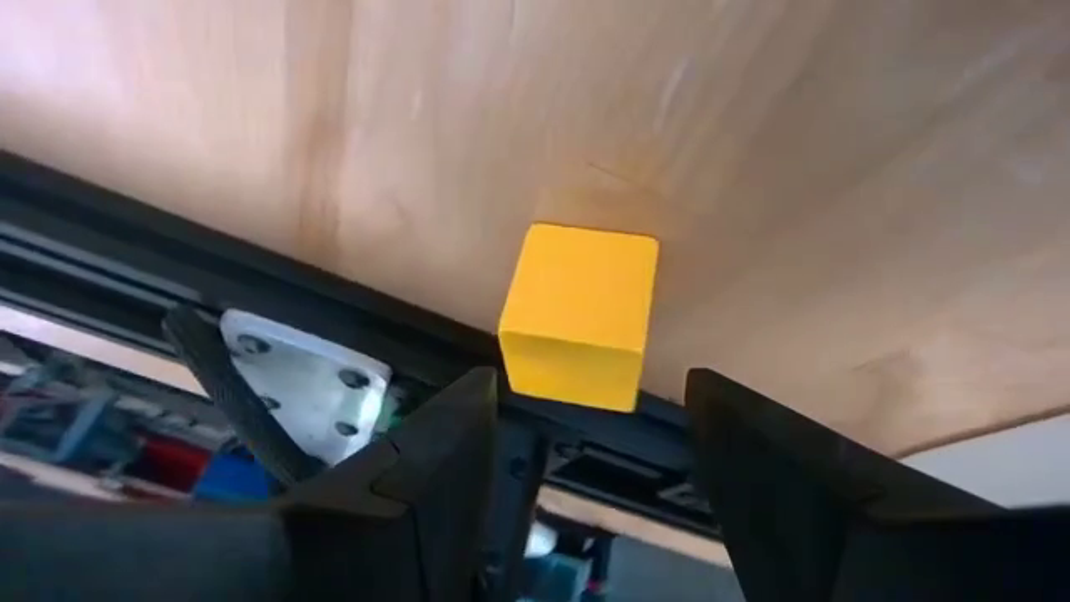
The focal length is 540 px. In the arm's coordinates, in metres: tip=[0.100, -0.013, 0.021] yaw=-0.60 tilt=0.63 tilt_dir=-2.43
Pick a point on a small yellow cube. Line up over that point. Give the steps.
Small yellow cube: at (580, 315)
Where the gripper would land: (592, 380)
Gap right in the picture: about -0.004 m
Gap up in the picture: about 0.013 m
Picture right, in the arm's axes = (cos(yaw), sin(yaw)) = (cos(-0.60), sin(-0.60)) = (0.825, -0.565)
Picture up, in the arm's axes = (-sin(yaw), cos(yaw)) = (0.565, 0.825)
Move = gap right * picture right + gap up * picture up = -0.004 * (0.825, -0.565) + 0.013 * (0.565, 0.825) = (0.004, 0.013) m
Goal = tip + move = (0.100, -0.013) + (0.004, 0.013) = (0.104, 0.000) m
Length of the move = sqrt(0.004^2 + 0.013^2) = 0.014 m
Lined up before the move (within 0.02 m)? 0.014 < 0.02, so yes
